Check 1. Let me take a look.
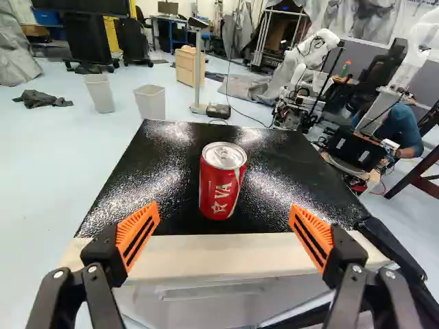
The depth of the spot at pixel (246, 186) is 0.31 m.
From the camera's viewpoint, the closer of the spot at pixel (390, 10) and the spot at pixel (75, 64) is the spot at pixel (390, 10).
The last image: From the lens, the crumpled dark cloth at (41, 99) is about 1.90 m away.
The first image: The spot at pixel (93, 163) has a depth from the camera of 1.38 m.
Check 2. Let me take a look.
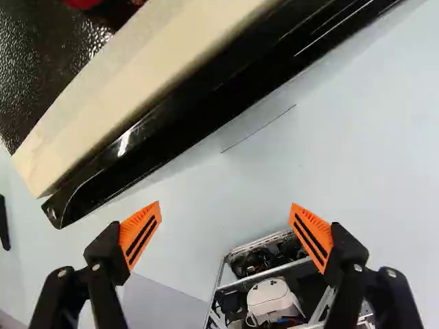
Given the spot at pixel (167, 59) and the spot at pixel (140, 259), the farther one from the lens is the spot at pixel (140, 259).
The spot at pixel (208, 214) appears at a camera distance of 1.03 m.
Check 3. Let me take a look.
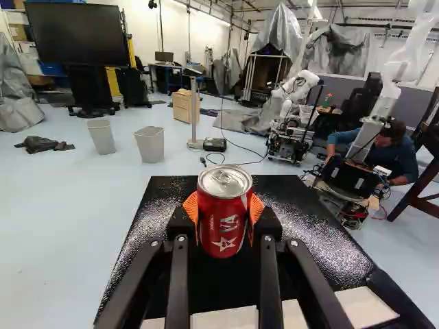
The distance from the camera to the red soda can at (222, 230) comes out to 0.19 m.
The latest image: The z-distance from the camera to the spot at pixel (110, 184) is 1.63 m.
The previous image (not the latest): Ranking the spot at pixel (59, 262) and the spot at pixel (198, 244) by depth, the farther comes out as the spot at pixel (59, 262).
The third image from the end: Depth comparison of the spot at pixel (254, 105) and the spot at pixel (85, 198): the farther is the spot at pixel (254, 105).
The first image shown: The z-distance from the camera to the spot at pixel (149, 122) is 0.44 m.
